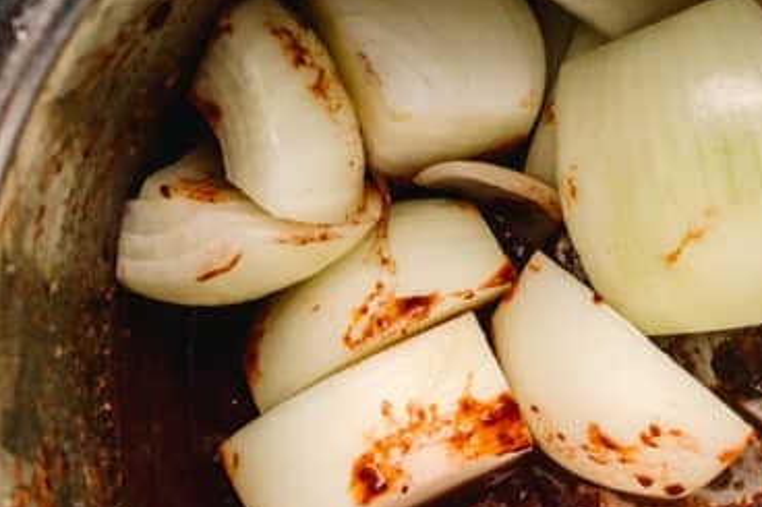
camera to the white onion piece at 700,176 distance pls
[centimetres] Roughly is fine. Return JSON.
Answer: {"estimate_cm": 51}
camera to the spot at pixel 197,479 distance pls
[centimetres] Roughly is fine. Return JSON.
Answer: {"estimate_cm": 54}
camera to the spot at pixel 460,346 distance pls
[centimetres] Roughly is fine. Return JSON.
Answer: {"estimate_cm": 52}
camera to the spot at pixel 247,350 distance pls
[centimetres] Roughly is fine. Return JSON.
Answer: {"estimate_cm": 53}
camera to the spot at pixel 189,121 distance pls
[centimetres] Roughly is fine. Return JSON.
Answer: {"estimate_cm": 52}
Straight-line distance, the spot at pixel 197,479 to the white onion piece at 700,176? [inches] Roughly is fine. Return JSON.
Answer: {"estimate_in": 4}
